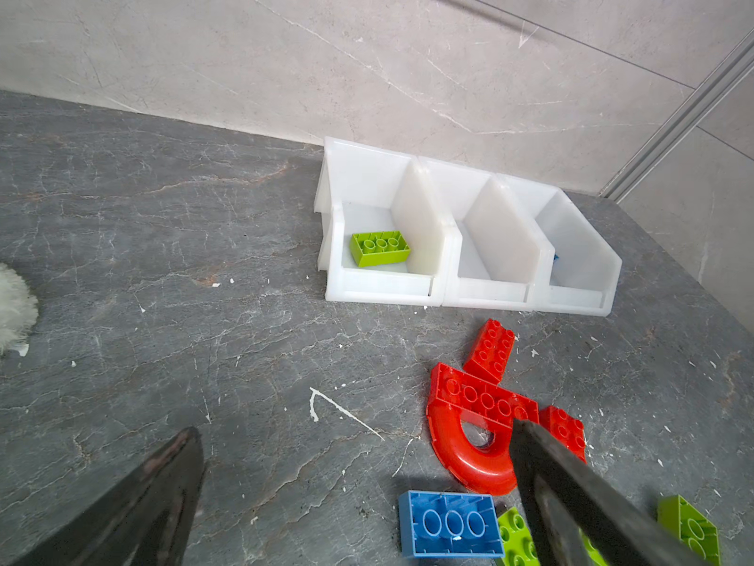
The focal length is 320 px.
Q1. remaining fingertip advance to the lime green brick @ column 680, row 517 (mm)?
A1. Around 81 millimetres

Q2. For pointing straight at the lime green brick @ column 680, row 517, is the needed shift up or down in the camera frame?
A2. Down

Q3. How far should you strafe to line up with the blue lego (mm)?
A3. Right 60 millimetres

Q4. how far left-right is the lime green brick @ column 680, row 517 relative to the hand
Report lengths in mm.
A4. Right 263 millimetres

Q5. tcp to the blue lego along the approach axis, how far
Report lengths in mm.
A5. Around 57 millimetres

